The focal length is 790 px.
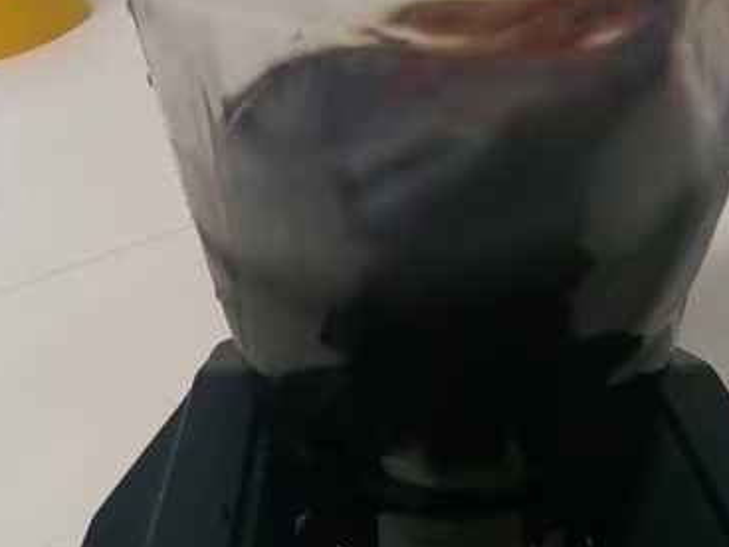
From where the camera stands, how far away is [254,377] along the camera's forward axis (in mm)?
78

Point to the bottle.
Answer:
[448, 189]

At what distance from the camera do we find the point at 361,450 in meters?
0.07

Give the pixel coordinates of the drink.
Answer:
(470,244)

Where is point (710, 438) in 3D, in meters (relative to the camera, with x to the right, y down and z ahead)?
(0.031, 0.015, 0.069)

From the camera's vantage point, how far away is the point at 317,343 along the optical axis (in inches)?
2.62

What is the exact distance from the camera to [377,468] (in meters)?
0.07

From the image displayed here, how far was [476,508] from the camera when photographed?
7.2 centimetres

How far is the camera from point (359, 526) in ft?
0.25

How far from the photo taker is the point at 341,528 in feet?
0.25

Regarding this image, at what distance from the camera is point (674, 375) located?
7.7 cm
